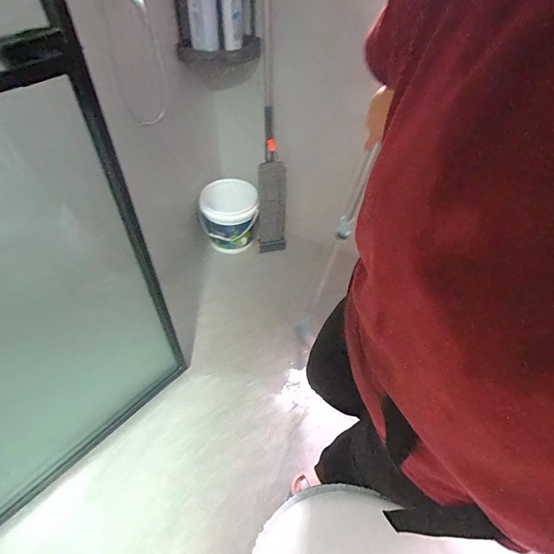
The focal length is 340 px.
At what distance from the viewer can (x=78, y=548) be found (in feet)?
3.033

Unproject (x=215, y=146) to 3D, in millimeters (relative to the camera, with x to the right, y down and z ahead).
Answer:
(-277, -584, 1536)

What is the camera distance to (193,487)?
1.000 meters

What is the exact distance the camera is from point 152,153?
4.163 feet

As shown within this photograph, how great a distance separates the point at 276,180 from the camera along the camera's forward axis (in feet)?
4.788

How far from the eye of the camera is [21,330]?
1332mm

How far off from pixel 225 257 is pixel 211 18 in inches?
35.48

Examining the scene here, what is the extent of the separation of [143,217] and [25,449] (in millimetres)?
874

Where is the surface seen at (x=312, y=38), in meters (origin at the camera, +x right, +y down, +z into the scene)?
(0.144, -0.967, 1.384)

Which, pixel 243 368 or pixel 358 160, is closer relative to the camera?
pixel 243 368

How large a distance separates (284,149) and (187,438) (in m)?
1.135

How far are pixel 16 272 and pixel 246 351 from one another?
2.904 ft

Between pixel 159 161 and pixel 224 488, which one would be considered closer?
pixel 224 488

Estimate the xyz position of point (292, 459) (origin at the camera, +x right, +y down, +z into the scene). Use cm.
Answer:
(4.8, 57.1, 106.8)

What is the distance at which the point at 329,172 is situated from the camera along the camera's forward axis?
165.1 cm

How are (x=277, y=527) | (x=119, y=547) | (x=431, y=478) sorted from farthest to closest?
(x=119, y=547)
(x=277, y=527)
(x=431, y=478)

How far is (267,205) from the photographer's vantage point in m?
1.507

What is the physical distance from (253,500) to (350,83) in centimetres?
165.3

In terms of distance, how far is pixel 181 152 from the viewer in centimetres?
139.6

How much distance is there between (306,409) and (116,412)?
24.78 inches

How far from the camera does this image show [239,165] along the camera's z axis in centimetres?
177.0

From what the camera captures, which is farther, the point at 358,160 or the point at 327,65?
the point at 358,160

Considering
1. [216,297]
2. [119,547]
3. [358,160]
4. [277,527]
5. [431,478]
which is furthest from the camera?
[358,160]
